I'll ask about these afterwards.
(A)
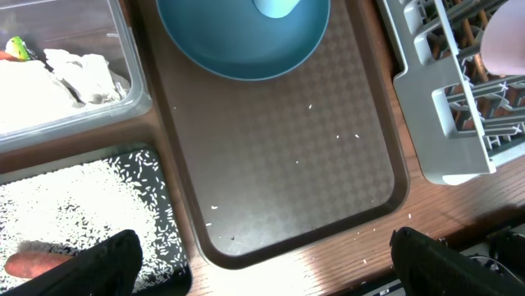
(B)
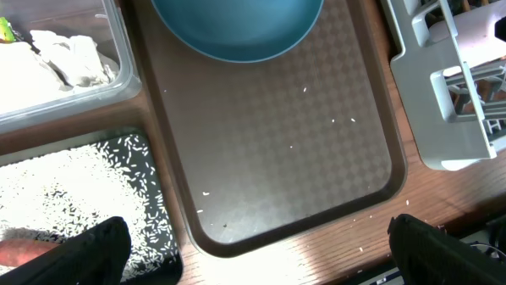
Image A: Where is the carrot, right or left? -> left
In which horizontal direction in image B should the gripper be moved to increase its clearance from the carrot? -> right
